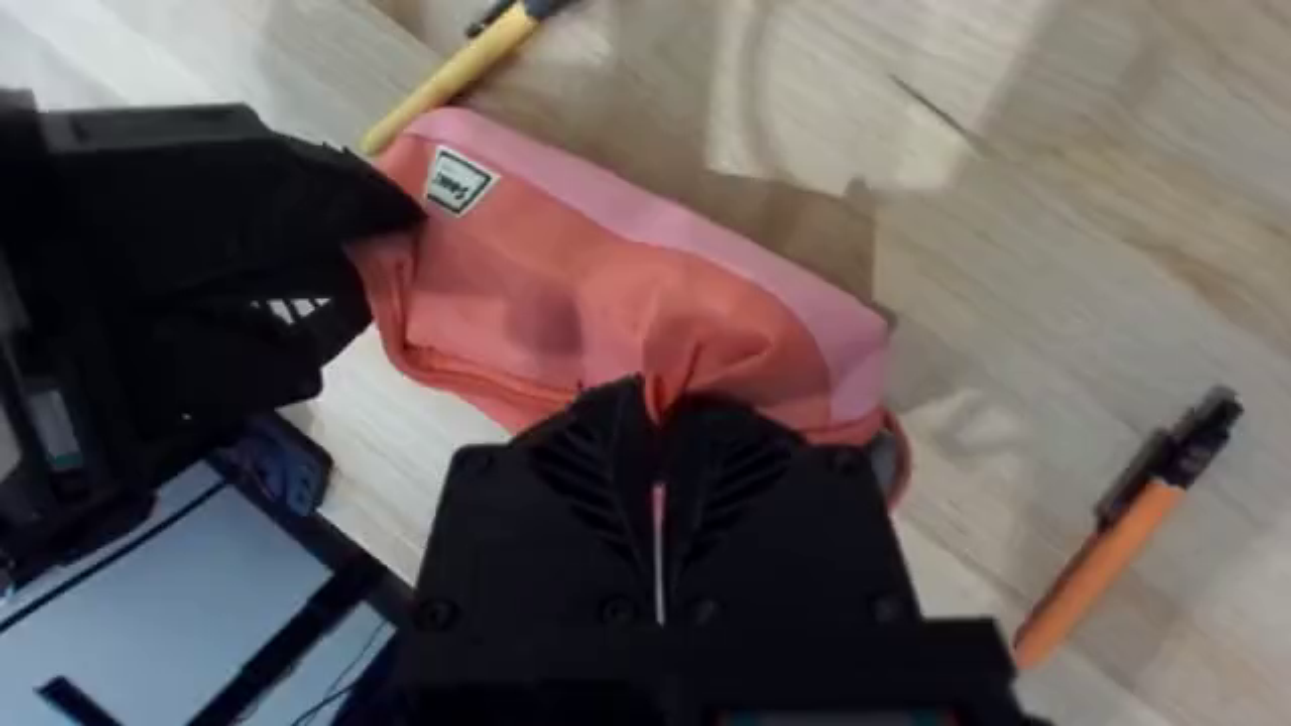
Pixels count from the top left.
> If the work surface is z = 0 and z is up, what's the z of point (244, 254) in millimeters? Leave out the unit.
119
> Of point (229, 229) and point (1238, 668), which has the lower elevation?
point (1238, 668)
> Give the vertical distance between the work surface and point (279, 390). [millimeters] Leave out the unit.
120
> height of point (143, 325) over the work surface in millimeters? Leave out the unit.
146
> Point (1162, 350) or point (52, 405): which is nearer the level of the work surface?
point (1162, 350)
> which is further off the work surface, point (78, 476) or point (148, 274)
point (78, 476)
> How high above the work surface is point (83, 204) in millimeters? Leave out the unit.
149
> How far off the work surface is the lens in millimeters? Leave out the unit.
245
